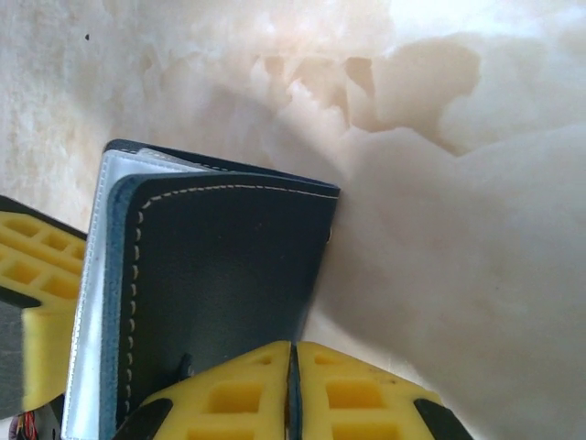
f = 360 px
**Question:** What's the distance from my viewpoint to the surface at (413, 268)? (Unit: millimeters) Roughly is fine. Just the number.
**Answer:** 100

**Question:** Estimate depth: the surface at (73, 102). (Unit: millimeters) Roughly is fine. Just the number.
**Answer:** 258

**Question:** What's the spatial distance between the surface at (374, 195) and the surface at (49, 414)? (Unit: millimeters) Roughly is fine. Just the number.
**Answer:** 334

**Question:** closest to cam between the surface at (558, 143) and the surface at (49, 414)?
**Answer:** surface at (558, 143)

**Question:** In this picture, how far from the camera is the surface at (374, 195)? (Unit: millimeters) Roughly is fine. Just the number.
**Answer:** 107

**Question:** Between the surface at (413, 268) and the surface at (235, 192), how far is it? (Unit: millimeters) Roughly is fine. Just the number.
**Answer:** 54

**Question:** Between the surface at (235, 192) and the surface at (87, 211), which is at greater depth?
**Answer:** surface at (87, 211)

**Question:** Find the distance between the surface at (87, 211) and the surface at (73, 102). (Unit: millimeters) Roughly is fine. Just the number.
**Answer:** 81

